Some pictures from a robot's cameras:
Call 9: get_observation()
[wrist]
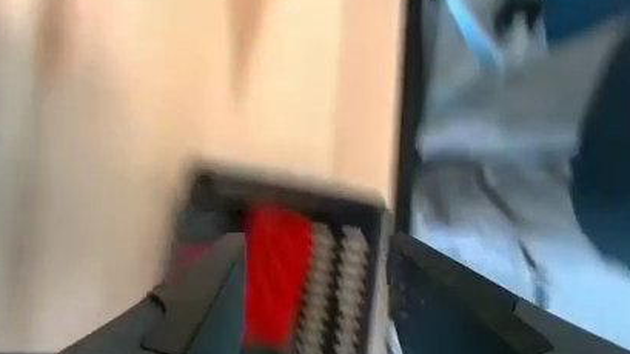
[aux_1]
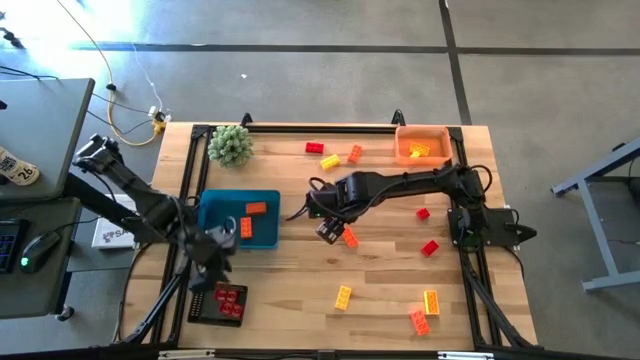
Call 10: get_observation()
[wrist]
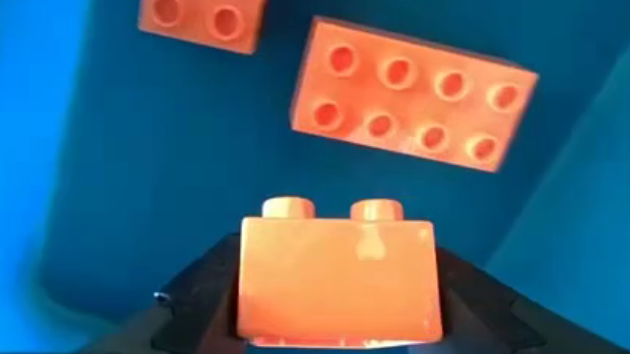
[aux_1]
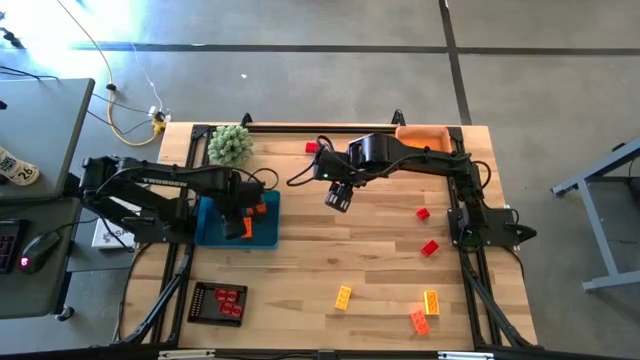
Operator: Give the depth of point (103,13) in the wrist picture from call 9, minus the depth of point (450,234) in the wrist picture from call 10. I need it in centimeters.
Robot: 4.7
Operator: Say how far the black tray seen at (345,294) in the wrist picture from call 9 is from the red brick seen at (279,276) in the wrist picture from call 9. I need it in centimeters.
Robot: 4.6
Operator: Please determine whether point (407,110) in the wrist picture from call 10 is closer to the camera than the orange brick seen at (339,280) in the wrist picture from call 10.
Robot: No
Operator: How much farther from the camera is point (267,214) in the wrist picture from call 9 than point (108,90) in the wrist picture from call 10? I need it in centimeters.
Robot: 8.5
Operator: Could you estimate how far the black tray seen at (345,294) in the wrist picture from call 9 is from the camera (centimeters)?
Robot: 27.8
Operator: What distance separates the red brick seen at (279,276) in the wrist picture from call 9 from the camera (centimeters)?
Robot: 25.2
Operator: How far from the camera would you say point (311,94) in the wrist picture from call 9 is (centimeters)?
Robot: 30.7
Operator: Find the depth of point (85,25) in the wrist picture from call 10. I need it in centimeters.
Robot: 15.3
